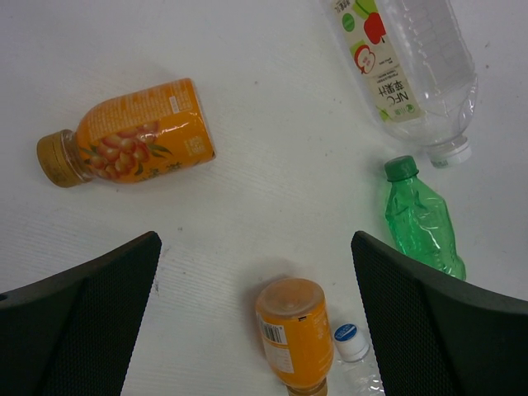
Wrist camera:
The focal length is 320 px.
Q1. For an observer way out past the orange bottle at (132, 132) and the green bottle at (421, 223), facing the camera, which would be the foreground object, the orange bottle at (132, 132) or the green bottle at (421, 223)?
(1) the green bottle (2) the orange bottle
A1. 1

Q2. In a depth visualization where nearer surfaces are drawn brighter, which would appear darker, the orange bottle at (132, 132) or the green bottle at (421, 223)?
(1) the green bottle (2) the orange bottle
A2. 1

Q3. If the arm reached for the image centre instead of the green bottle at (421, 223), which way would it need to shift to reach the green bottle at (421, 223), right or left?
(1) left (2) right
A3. 2

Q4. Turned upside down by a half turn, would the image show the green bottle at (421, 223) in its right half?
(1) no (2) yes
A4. 1

